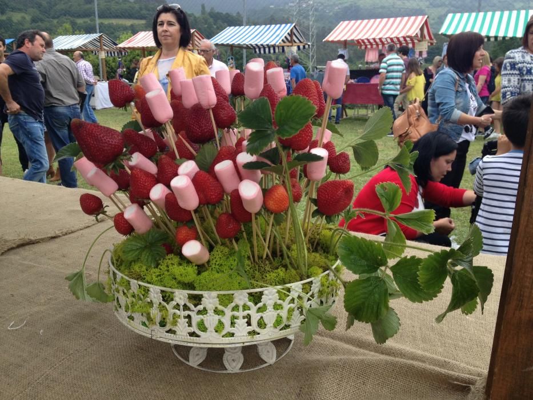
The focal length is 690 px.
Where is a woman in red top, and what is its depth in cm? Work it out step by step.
Position in the image: (420, 191)
Endpoints: (363, 232), (456, 148)
Apparent size = √((456 − 363)² + (232 − 148)²) = 125 px
Real size ≈ 63.3 cm
Distance from the camera = focal length × real size ÷ apparent size = 690 × 63.3 ÷ 125 = 349.4 cm
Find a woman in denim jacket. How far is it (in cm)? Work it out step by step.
Position in the image: (459, 102)
Endpoints: (448, 215), (464, 32)
Apparent size = √((464 − 448)² + (215 − 32)²) = 184 px
Real size ≈ 112.7 cm
Distance from the camera = focal length × real size ÷ apparent size = 690 × 112.7 ÷ 184 = 422.6 cm
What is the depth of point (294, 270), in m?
1.808
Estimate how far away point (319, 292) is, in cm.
180.7
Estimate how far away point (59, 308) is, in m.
2.212
